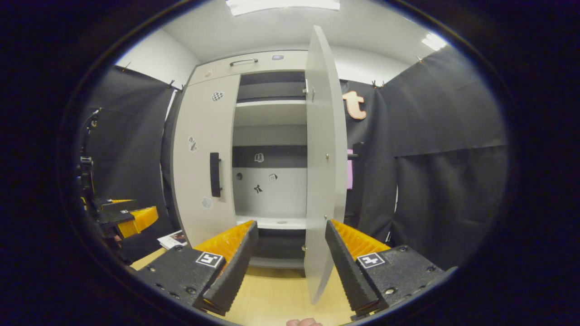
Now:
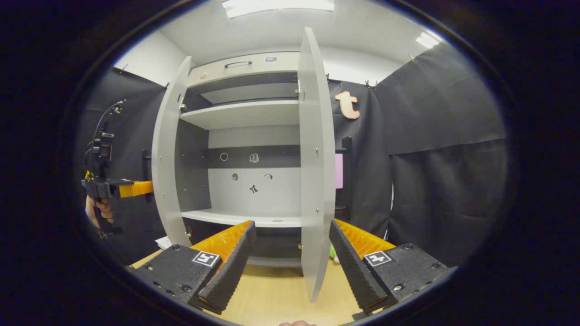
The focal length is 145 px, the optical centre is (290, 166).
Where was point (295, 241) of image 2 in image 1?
[298, 242]
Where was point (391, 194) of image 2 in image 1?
[395, 196]
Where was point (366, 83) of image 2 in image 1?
[373, 83]
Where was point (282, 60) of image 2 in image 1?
[289, 59]
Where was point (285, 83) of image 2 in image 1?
[292, 82]
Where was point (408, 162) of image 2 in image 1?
[414, 164]
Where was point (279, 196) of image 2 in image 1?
[283, 196]
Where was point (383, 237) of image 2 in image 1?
[385, 239]
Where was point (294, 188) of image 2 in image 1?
[299, 188]
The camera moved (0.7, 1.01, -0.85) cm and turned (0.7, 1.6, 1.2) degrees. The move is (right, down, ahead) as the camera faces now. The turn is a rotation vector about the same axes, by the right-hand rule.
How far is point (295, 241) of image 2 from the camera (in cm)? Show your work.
Match in image 1: (298, 242)
Lens distortion: too large to triangulate
Depth by eye ~ 56.7 cm
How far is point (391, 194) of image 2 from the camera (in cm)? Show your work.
Match in image 1: (395, 196)
Lens distortion: too large to triangulate
Depth by eye ~ 93.8 cm
